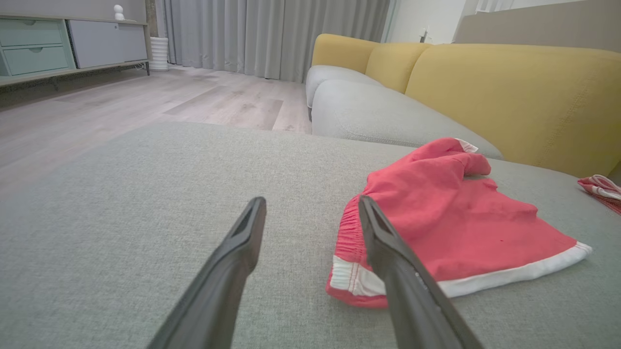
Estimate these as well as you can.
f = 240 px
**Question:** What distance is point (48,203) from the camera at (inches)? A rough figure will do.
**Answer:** About 9 inches.

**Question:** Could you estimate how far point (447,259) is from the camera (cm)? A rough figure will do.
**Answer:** About 20 centimeters.

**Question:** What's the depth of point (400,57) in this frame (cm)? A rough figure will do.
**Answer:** About 177 centimeters.

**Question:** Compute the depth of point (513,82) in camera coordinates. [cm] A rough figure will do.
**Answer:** About 80 centimeters.

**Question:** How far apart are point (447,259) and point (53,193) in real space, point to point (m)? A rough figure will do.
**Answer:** About 0.39 meters.

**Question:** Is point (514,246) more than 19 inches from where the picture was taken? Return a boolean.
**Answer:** False

